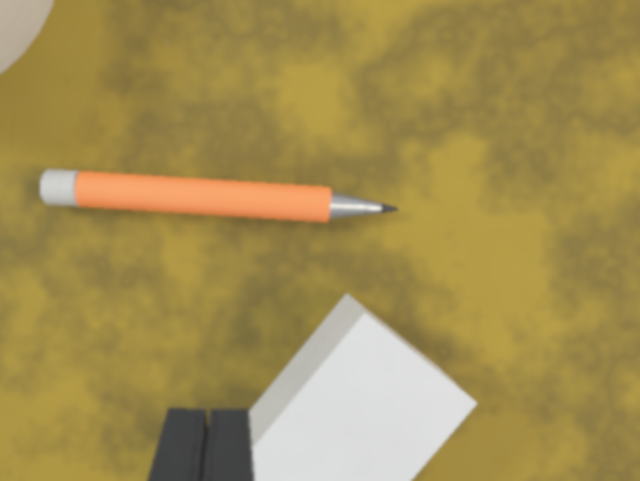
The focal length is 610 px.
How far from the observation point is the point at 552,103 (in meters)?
0.231

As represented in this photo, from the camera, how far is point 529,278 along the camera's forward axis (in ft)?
0.766

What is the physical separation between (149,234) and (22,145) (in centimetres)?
5.5

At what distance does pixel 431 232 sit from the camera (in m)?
0.229

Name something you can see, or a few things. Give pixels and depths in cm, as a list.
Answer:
- marker [202,197]: 20.9 cm
- block [345,434]: 18.8 cm

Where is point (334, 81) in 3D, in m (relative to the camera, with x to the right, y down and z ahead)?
(0.005, -0.057, 0.223)

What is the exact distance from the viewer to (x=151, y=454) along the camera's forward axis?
225 mm

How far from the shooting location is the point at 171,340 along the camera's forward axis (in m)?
0.223

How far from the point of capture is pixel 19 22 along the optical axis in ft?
0.648

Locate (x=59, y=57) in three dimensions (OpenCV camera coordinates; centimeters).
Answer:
(-9.3, -6.5, 21.4)

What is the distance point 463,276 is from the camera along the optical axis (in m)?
0.231

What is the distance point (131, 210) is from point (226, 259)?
0.039m

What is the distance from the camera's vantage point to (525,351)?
0.771ft
